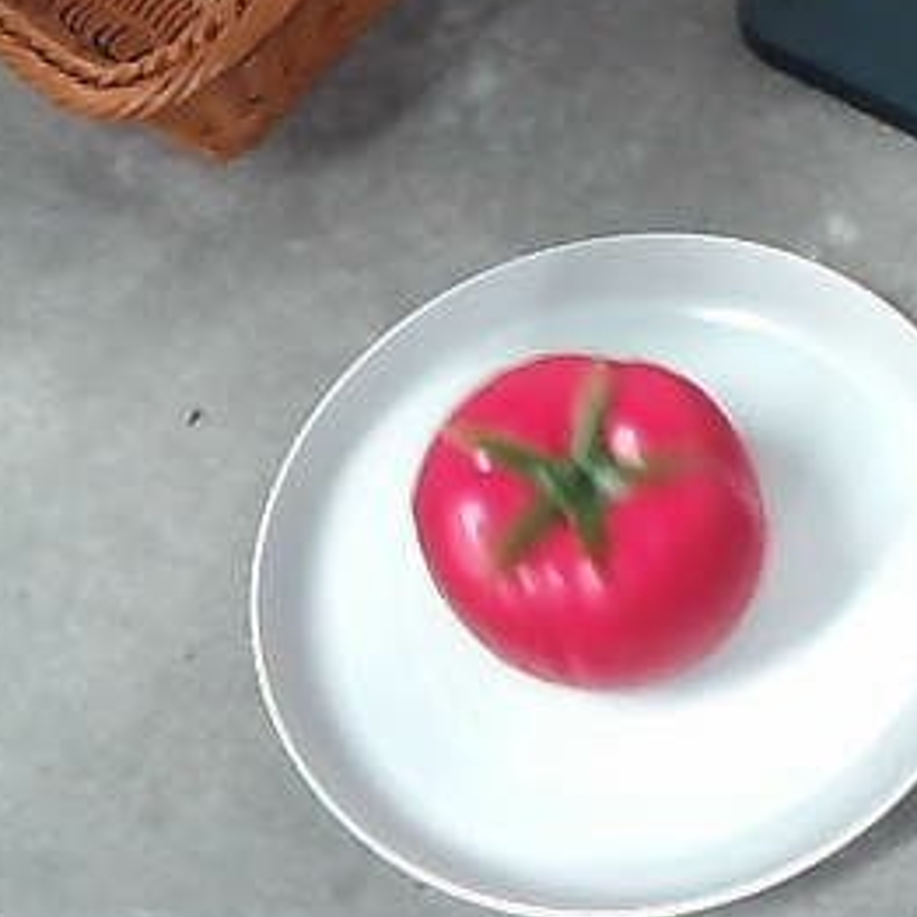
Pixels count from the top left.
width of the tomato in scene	8.0 centimeters
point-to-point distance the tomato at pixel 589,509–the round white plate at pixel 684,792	7.4 centimeters
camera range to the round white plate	37.1 centimeters
